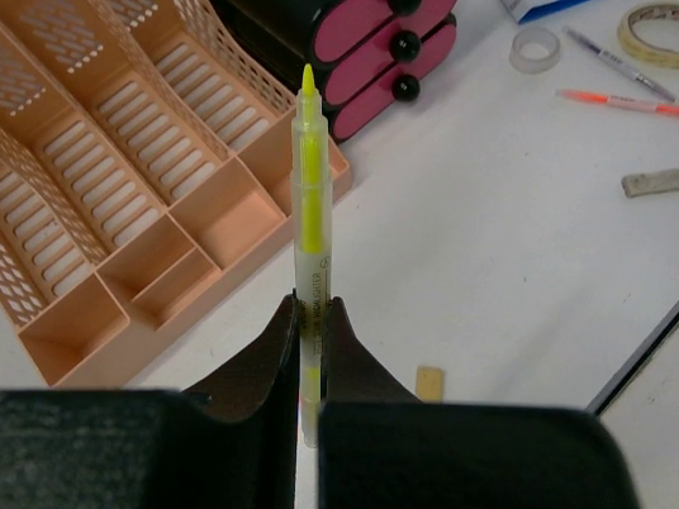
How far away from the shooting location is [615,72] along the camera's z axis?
53.9cm

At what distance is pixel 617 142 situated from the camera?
1.674 feet

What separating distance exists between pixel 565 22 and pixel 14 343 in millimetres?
703

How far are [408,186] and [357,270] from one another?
0.345 ft

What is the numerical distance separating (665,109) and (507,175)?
0.181 m

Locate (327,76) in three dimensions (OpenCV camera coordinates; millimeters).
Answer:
(-11, -159, 439)

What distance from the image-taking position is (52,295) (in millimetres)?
515

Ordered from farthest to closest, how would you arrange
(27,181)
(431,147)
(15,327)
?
(431,147) → (27,181) → (15,327)

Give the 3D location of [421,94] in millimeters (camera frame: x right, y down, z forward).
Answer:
(92, -181, 556)

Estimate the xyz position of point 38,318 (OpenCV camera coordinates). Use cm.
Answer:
(-25.6, 5.5, 41.8)

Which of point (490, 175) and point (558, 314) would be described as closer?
point (558, 314)

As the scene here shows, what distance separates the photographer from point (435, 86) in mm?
557

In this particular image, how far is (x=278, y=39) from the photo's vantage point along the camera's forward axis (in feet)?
1.431

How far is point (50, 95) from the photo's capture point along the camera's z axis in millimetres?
558

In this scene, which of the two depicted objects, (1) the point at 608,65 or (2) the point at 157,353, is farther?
(1) the point at 608,65

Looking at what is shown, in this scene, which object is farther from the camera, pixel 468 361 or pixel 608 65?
pixel 608 65

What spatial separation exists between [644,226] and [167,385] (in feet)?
1.586

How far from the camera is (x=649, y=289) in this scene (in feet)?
1.496

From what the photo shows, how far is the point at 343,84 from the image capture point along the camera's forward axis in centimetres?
46.1

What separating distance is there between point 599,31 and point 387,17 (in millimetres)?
288

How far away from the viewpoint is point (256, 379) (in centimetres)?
8.5

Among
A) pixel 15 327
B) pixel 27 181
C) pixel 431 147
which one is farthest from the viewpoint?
pixel 431 147

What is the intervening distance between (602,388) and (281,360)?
42.5cm
